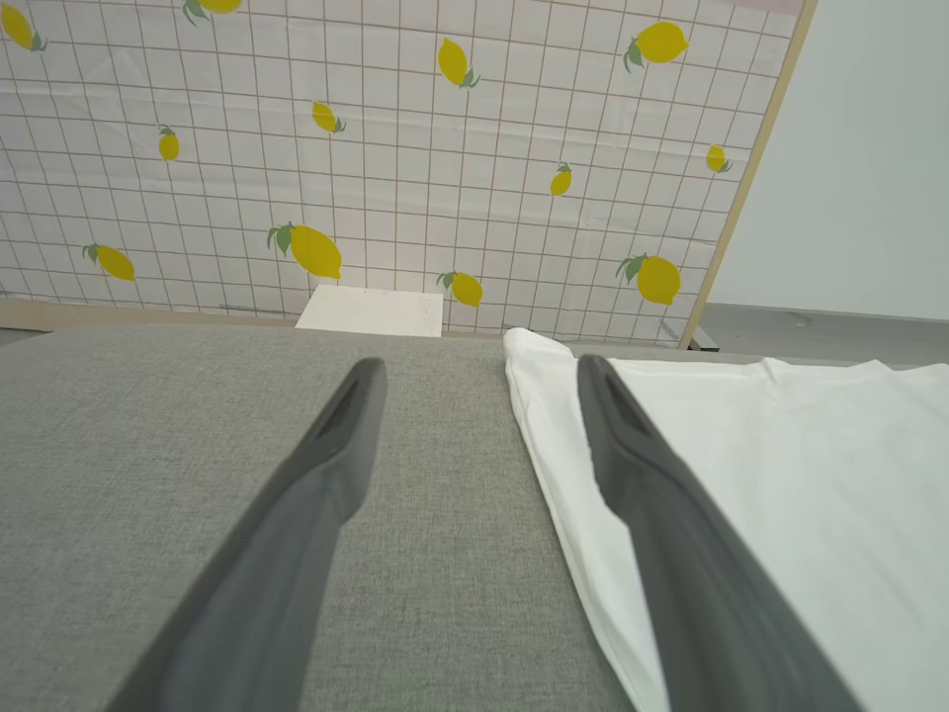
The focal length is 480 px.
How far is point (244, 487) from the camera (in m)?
0.220
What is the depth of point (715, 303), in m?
1.069
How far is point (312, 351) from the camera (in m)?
0.324
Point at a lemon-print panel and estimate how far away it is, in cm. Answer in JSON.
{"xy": [325, 147], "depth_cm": 72.5}
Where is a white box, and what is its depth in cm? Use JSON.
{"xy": [373, 310], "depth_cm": 79.8}
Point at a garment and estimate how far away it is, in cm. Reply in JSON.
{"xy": [820, 514], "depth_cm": 22.5}
